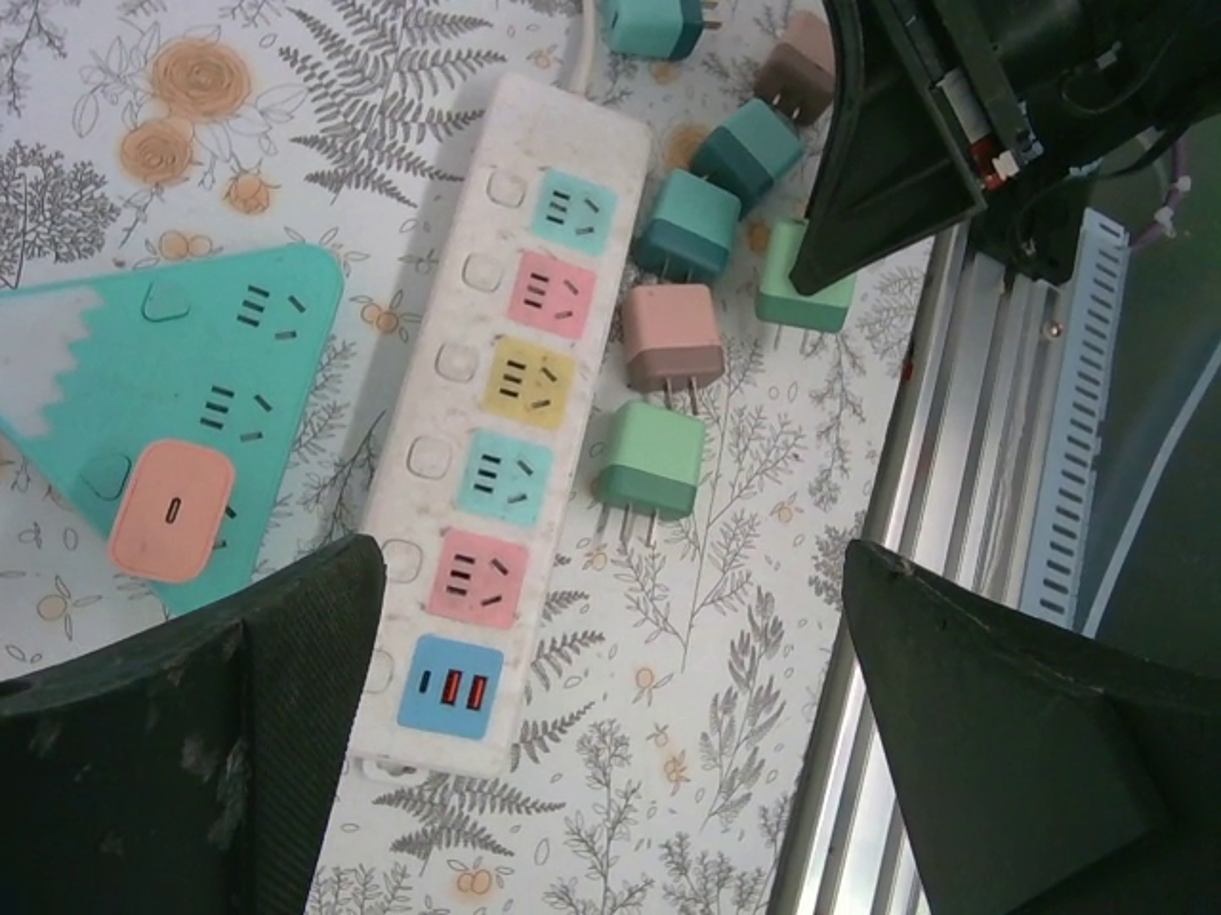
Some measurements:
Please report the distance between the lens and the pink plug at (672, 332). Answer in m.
0.34 m
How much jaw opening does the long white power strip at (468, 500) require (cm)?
8 cm
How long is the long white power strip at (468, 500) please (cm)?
30 cm
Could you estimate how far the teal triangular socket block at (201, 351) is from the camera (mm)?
274 mm
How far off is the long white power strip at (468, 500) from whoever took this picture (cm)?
30 cm
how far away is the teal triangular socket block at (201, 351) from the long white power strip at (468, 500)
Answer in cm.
11 cm
